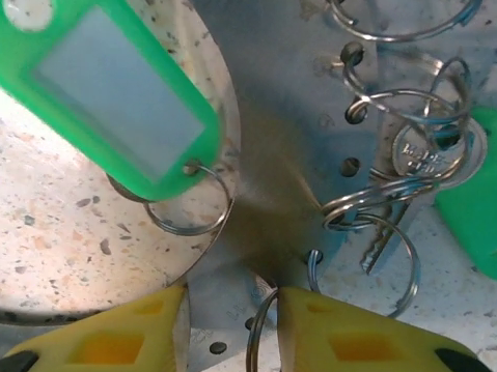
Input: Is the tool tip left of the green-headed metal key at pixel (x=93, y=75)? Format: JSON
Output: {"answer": false}
